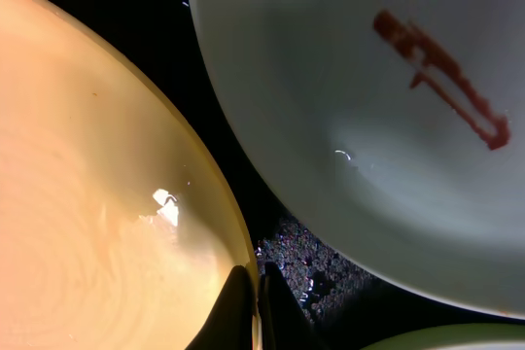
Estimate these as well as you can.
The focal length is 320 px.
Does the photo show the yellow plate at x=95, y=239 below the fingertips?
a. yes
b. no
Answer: b.
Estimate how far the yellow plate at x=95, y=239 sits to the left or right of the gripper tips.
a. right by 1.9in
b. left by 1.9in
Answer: b.
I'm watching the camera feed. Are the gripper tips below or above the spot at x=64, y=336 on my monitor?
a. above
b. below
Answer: a.
